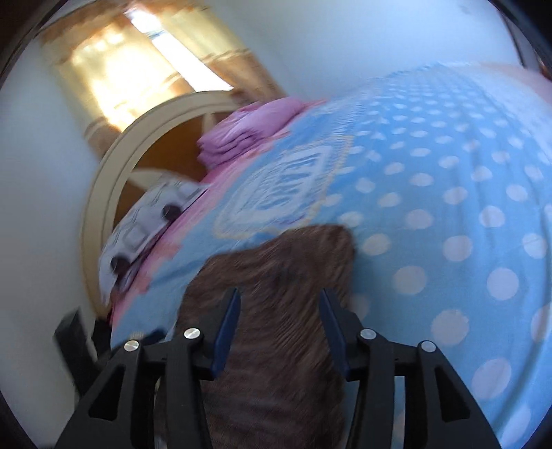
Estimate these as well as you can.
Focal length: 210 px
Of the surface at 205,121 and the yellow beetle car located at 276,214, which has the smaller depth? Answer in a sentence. I can't see the yellow beetle car here.
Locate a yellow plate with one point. I don't see the yellow plate anywhere in the frame.
Report the depth value at the bedspread located at 448,193. Answer in a sentence. Relative to the camera, the bedspread located at 448,193 sits at a depth of 6.8 inches.
Work out how far the surface at 298,224 is from the camera's viewpoint. Answer in a sentence. The camera sees the surface at 298,224 at a depth of 11.1 inches.
Camera-to-surface at 212,108 range? Answer in a sentence. The z-distance from the camera to the surface at 212,108 is 44.7 inches.
What's the camera depth reading for the quilt located at 249,131? Answer in a sentence. Seen from the camera, the quilt located at 249,131 lies at a depth of 34.2 inches.
